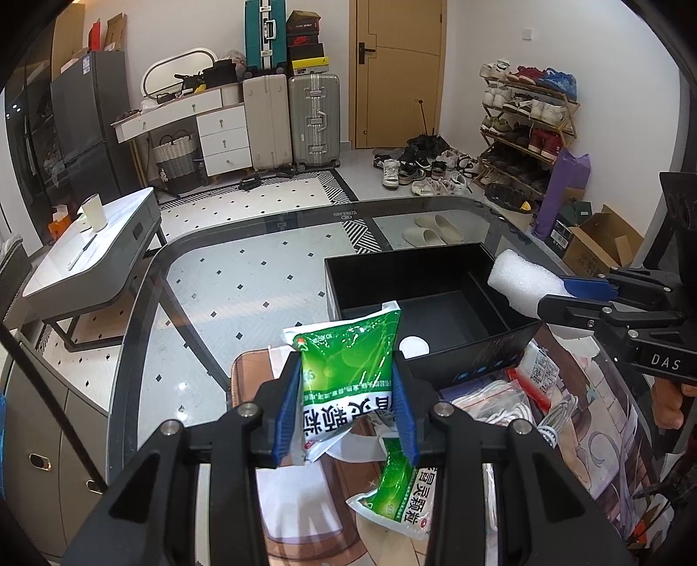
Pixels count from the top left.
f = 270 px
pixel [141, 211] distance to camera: 0.79 metres
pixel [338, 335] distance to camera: 0.12 metres
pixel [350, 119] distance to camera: 2.05 metres
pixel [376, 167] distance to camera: 1.87 metres
